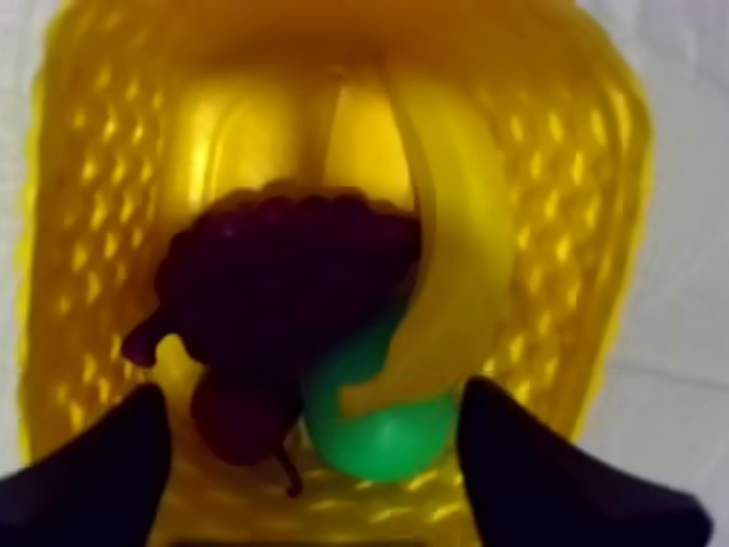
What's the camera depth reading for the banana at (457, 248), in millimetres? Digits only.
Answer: 210
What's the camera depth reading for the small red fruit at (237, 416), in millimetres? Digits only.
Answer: 221
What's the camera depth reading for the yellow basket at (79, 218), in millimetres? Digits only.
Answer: 157
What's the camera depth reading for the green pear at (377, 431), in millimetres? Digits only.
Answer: 203
